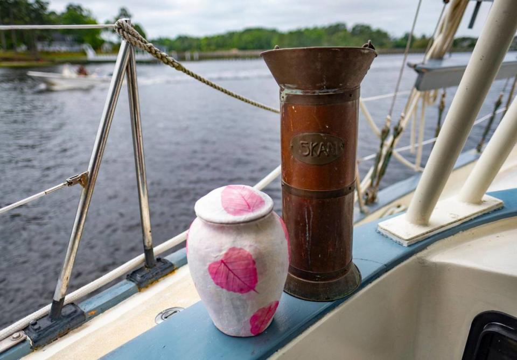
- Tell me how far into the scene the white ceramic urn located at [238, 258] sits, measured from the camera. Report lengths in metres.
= 0.712
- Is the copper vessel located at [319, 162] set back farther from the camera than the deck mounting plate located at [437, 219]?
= No.
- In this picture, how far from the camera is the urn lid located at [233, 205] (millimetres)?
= 742
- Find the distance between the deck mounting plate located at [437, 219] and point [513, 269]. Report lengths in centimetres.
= 23.1
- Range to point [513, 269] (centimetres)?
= 93.4
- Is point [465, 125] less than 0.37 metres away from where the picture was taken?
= No.
